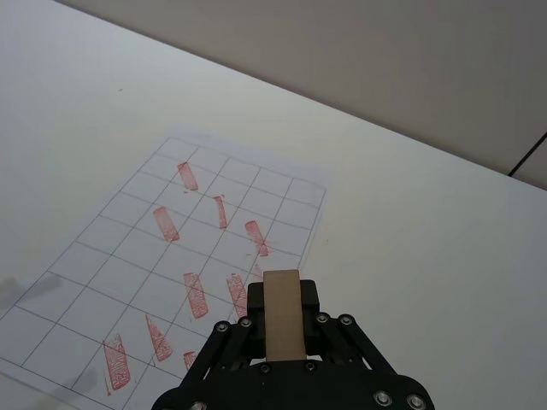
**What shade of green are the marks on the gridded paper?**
They're red, not green.

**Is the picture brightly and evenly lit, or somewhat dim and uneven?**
Somewhat dim and uneven

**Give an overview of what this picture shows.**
A black gripper holds a tan rectangular block over a white surface. A sheet of paper printed with a grid lies on the left, with several reddish rectangular marks on it. A plain, greyish area is visible beyond the edge of the surface.

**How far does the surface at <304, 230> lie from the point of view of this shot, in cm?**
33.3

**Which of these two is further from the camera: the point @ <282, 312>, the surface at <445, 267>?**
surface at <445, 267>

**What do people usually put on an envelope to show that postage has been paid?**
A postage stamp

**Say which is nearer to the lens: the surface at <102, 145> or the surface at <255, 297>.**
surface at <255, 297>

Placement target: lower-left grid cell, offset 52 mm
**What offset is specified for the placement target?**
The specified offset is 52 mm.

